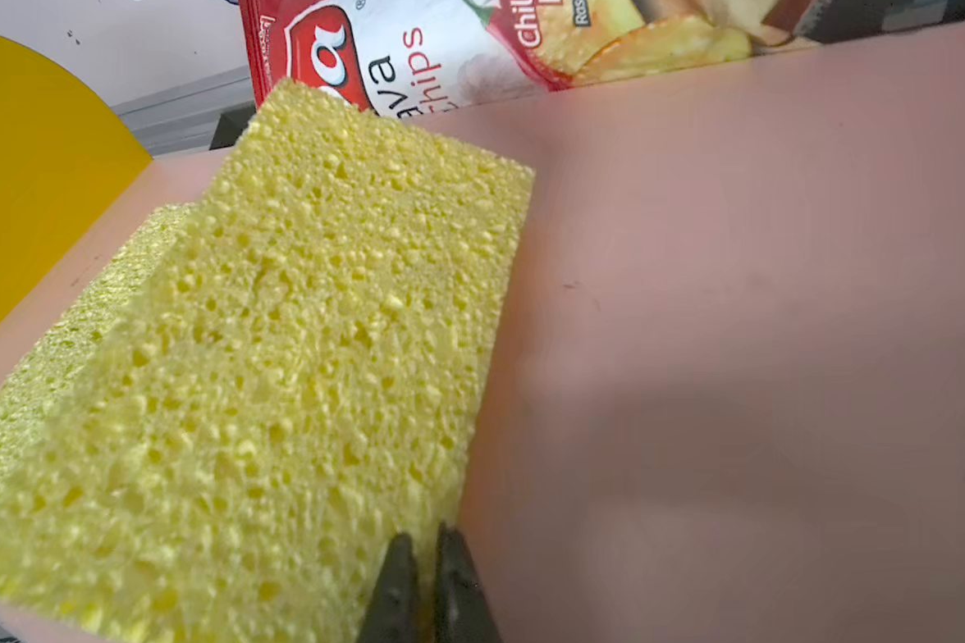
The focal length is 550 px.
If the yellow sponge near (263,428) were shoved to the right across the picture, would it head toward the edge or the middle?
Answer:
The middle.
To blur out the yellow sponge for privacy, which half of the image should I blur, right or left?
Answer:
Left.
